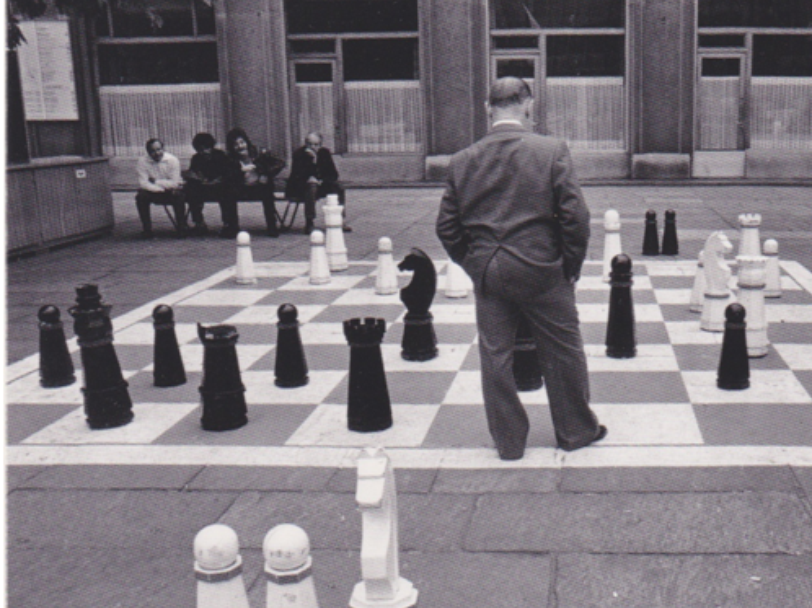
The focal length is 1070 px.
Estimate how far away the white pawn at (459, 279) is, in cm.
900.0
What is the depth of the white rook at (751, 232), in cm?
863.3
